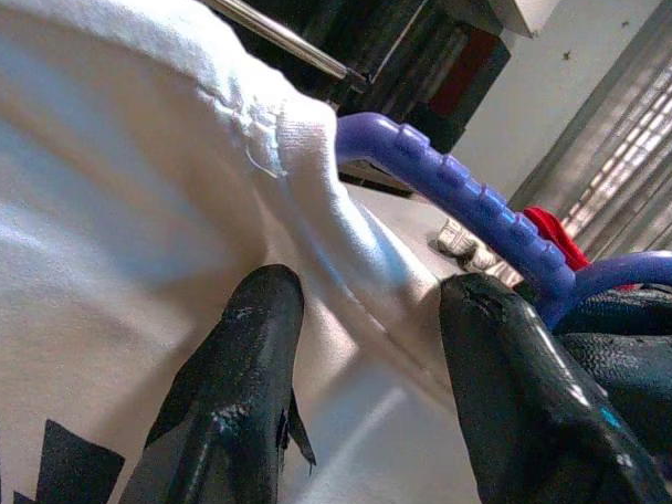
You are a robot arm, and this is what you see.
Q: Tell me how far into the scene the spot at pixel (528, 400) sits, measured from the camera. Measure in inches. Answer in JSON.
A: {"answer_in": 2.5}
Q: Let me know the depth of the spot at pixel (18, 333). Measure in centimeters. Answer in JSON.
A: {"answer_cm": 8.8}
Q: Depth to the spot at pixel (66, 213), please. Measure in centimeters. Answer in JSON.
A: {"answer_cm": 8.5}
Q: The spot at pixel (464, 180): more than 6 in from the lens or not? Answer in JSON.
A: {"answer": false}
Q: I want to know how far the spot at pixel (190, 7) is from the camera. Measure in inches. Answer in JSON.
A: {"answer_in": 2.9}
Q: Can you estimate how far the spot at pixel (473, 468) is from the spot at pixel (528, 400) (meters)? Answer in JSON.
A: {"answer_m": 0.020}
